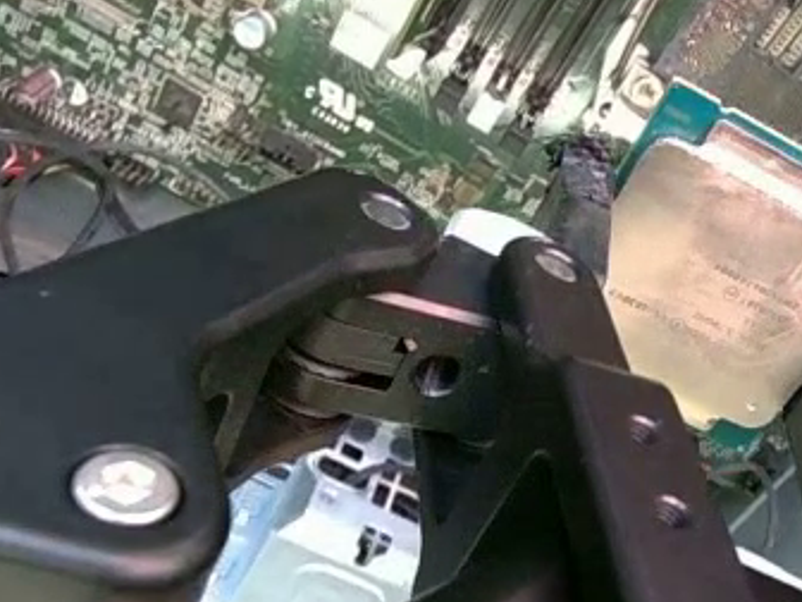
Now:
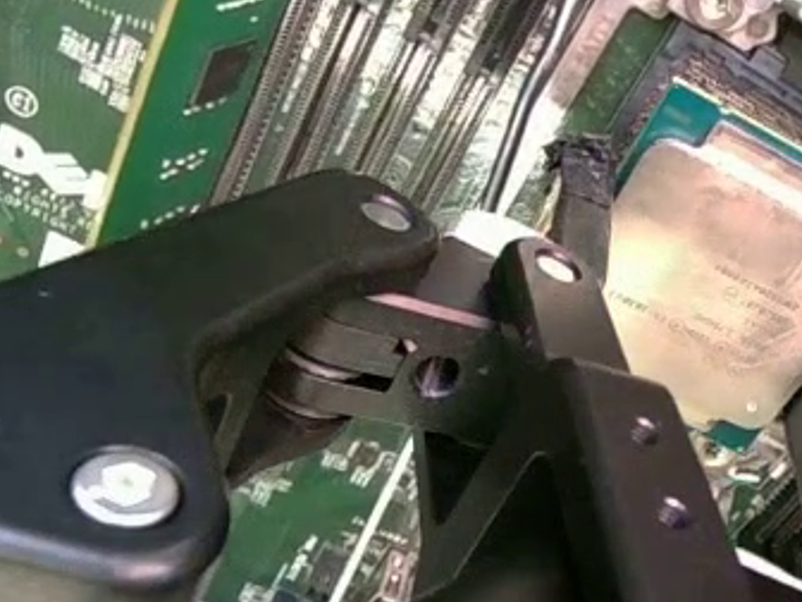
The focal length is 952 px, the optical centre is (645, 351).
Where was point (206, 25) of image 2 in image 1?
out of view
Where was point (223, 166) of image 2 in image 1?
out of view
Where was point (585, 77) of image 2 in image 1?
out of view
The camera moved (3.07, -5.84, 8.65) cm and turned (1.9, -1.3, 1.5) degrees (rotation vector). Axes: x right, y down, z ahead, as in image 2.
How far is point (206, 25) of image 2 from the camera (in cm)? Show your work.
In image 1: out of view, so can't triangulate
Depth ≈ 12.3 cm
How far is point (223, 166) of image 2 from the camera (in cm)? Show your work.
In image 1: out of view, so can't triangulate
Depth ≈ 15.4 cm
